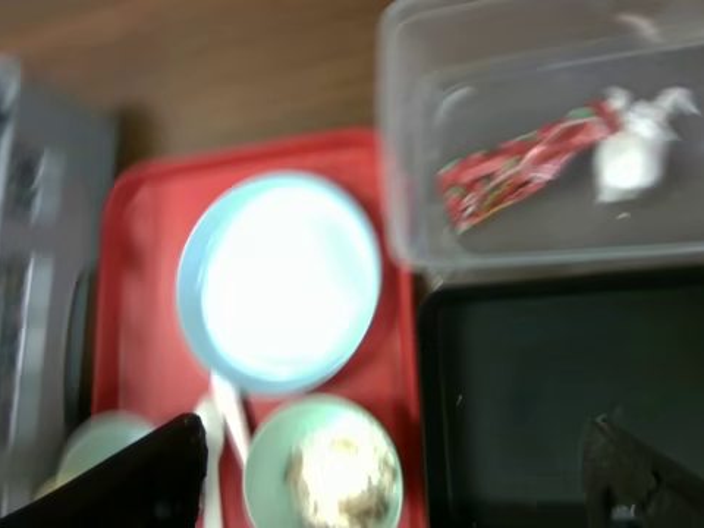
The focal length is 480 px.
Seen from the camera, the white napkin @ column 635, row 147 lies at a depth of 31 centimeters.
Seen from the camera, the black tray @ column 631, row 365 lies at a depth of 32 centimeters.
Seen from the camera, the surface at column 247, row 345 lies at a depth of 42 centimeters.
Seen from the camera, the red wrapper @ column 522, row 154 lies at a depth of 35 centimeters.
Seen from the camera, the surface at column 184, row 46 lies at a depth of 50 centimeters.
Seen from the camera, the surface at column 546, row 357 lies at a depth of 34 centimeters.
